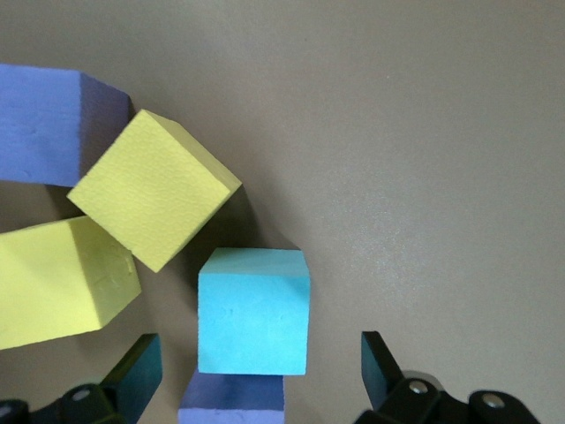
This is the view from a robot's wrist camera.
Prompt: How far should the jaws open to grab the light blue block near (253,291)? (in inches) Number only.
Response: 2.3

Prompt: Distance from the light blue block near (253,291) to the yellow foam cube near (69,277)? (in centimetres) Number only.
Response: 10.0

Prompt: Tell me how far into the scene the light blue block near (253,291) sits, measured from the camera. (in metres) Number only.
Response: 0.185

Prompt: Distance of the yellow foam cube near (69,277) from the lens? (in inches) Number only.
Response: 7.2

